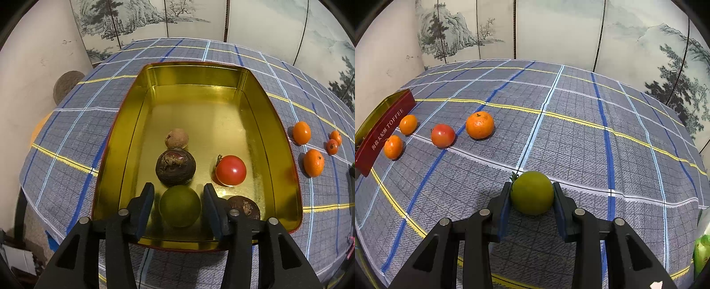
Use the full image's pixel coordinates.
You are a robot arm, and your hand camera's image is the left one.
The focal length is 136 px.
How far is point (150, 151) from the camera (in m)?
0.16
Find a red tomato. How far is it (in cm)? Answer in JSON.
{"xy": [231, 170], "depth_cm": 11.8}
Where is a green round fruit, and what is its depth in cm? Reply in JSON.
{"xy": [180, 206], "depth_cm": 9.9}
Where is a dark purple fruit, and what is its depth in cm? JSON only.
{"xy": [175, 167], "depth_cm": 12.4}
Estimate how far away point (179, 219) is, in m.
0.10
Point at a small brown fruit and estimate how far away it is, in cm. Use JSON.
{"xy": [177, 138], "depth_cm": 14.5}
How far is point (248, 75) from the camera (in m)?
0.18
